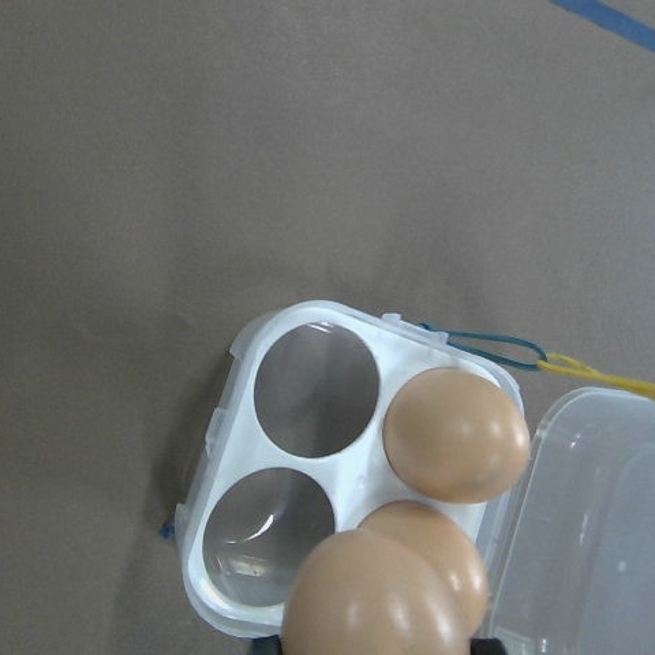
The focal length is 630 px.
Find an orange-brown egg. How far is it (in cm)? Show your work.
Pixel: (366, 597)
Endpoints: (291, 592), (449, 592)
Span in pixels = 449 − 291 = 158 px
Actual span ≈ 3.9 cm
Depth = focal length × actual span / span in pixels = 630 × 3.9 / 158 = 15.6 cm
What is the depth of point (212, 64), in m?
0.21
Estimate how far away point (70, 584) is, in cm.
20.3
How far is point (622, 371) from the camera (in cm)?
28.5
